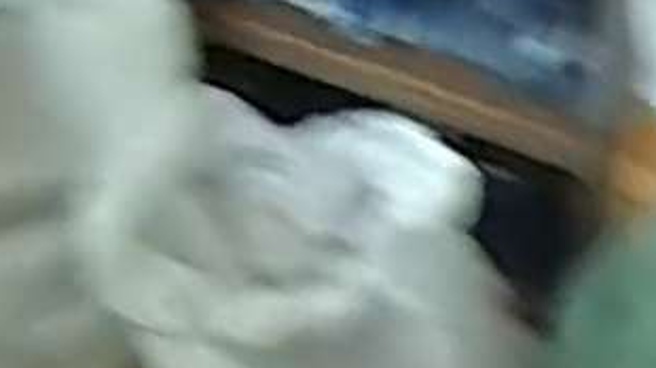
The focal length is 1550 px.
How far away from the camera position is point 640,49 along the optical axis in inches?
63.30

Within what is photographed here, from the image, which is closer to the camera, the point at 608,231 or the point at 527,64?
the point at 608,231

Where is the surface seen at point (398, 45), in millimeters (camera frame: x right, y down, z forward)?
(86, -168, 1878)

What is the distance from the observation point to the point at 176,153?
69.13 inches

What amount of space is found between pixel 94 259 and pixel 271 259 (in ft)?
0.66

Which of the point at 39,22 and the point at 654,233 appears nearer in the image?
the point at 654,233

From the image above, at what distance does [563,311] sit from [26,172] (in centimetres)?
63.6

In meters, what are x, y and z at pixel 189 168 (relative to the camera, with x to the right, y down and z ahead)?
(-0.153, -0.018, 1.713)

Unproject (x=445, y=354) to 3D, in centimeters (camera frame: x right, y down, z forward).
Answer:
(12.3, 17.9, 163.0)

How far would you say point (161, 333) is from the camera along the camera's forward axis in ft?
5.71

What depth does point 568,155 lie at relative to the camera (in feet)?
5.53

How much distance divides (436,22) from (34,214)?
533mm

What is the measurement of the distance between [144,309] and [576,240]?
488 mm

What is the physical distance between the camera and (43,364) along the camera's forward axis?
1.90 metres

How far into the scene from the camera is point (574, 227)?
1.71m

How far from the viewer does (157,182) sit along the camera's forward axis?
1.73 metres

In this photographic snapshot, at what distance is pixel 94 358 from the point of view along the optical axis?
1920 mm

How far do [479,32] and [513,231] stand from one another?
0.832 ft

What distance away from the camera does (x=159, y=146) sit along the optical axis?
1.77 m

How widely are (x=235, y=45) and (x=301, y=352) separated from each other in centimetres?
35.8
